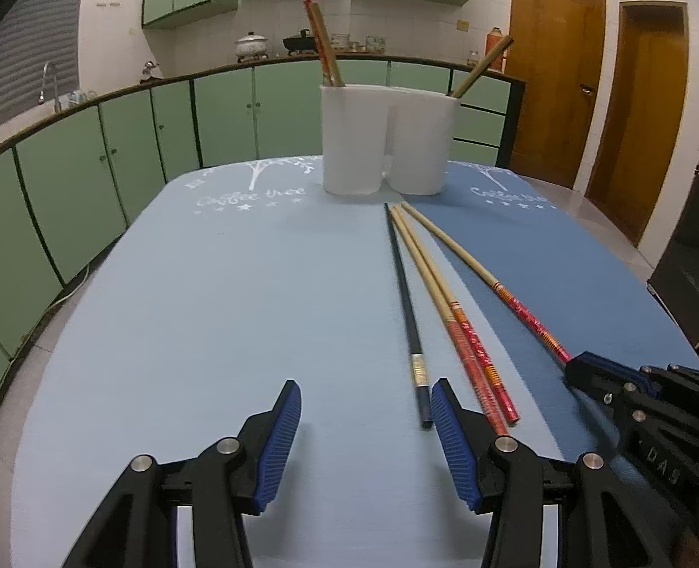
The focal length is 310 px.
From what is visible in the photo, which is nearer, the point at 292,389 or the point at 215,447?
the point at 215,447

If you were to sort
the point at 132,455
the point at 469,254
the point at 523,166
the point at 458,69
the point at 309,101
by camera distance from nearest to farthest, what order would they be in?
the point at 132,455, the point at 469,254, the point at 458,69, the point at 309,101, the point at 523,166

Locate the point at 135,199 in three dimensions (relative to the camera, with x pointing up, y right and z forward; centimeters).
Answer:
(47.7, -116.3, 133.3)

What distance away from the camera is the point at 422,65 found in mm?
1428

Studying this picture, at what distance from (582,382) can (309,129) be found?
1992 mm

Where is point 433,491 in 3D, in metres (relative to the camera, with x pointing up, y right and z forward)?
(-0.088, 0.035, 0.106)

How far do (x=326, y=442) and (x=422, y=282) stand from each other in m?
0.133

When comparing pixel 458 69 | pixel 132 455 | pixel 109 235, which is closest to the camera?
pixel 132 455

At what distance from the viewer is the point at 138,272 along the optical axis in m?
0.227

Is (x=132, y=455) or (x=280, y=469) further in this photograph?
(x=132, y=455)

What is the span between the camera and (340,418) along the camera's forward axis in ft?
0.445

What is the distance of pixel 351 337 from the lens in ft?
0.580

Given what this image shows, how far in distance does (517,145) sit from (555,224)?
2388mm

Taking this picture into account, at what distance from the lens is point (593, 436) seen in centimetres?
11.5

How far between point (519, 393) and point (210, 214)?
1.056 feet

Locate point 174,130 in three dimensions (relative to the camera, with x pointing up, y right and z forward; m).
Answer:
(1.002, -1.128, 1.561)

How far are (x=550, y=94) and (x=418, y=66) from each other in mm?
1286

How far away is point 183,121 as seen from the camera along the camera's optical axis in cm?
163.4

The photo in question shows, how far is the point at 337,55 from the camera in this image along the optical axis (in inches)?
57.16

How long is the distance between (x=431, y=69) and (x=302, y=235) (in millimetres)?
1763

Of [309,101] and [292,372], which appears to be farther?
[309,101]

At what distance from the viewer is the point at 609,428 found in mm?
116

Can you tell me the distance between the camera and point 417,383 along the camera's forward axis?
0.480 feet
